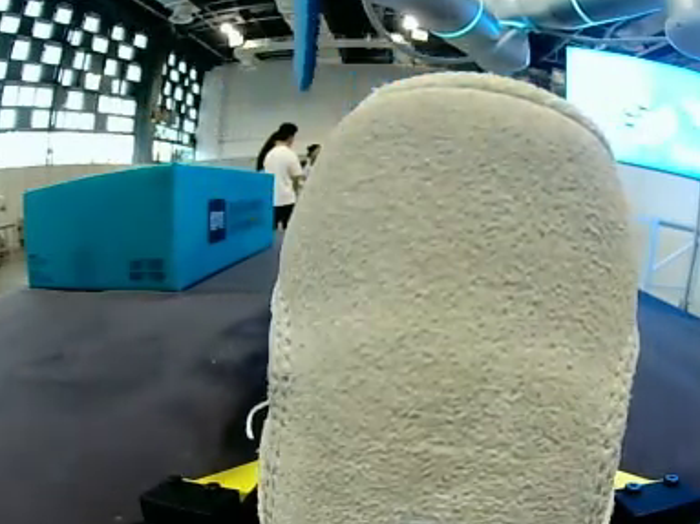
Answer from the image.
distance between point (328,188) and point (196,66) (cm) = 781.0
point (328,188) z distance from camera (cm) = 7.2
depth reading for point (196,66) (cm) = 625.1
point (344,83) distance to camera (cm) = 629.9
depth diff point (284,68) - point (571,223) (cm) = 634.4
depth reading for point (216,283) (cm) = 44.1
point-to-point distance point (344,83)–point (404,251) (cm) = 698.4
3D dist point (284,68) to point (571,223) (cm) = 738.8
